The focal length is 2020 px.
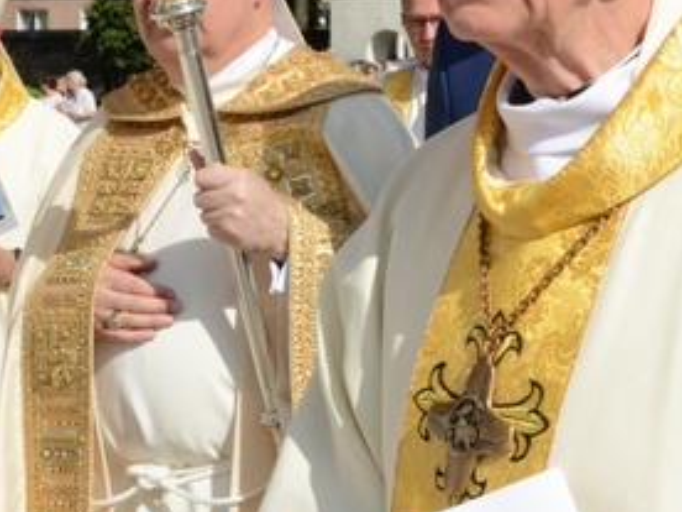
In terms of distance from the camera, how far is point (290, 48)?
4.35 metres

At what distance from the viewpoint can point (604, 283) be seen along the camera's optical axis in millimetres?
2245

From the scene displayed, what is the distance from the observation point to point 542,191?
2285 millimetres

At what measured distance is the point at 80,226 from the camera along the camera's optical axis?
4224mm

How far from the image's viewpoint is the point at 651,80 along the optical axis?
2.23 metres

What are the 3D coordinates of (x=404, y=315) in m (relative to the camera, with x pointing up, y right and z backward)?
(-0.07, 0.08, -2.48)

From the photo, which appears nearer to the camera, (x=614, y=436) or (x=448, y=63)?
(x=614, y=436)

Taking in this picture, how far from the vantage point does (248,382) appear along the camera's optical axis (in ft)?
13.0

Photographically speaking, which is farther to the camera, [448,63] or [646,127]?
[448,63]

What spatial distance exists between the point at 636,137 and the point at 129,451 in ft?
6.84

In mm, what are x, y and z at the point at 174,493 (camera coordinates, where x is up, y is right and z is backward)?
(-459, -321, -4011)

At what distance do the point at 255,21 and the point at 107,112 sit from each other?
40 centimetres

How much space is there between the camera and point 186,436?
3.98 metres

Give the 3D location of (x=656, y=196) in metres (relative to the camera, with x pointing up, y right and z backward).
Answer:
(0.07, 0.35, -2.24)

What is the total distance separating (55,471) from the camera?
411cm

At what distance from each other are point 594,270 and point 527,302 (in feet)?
0.31

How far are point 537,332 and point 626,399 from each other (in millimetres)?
161

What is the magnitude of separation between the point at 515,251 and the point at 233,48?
6.40ft

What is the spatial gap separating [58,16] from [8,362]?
53055 mm

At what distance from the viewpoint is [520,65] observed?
2.32 metres
